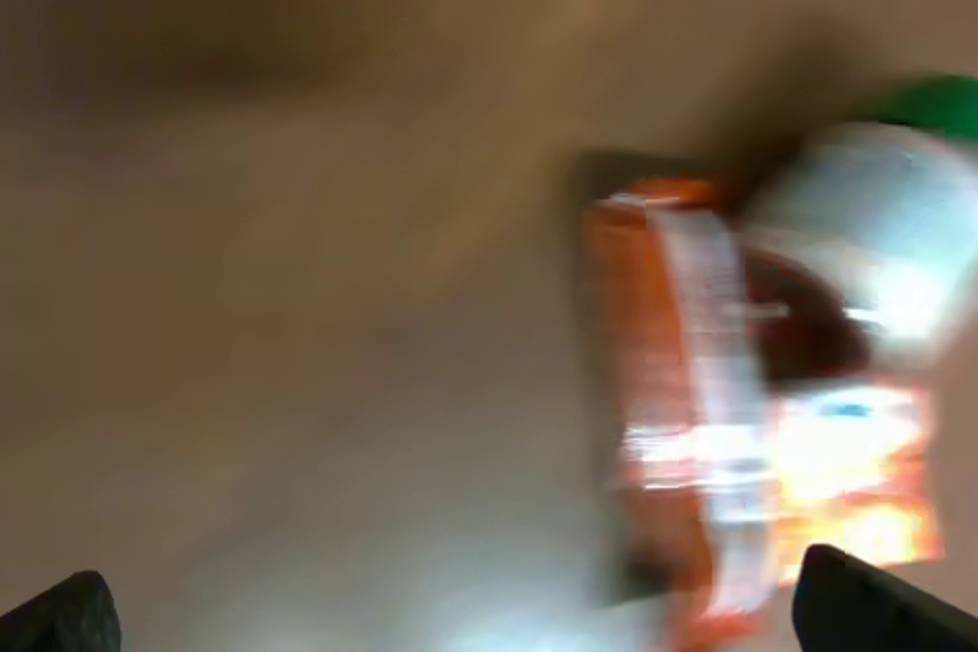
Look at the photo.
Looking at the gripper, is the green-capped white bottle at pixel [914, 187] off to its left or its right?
Right.

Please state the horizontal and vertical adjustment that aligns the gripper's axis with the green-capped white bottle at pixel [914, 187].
Right by 14.0 cm, up by 3.8 cm.

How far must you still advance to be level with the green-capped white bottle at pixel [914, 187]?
13.3 cm.

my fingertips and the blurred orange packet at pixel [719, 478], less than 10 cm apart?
No.

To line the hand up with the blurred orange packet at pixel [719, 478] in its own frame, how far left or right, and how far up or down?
Right by 9.3 cm, down by 5.5 cm.

